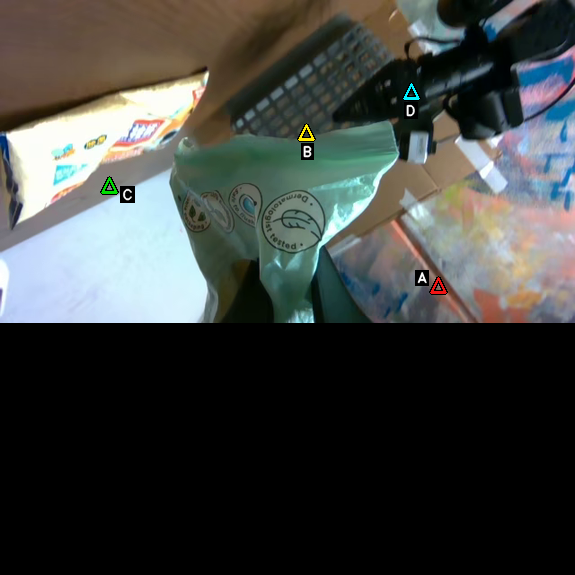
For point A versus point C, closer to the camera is point C.
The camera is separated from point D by three hundred thirty-three millimetres.
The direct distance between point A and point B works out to eight hundred ninety-one millimetres.
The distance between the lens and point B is five hundred ninety-two millimetres.
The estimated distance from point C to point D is five hundred thirty-four millimetres.
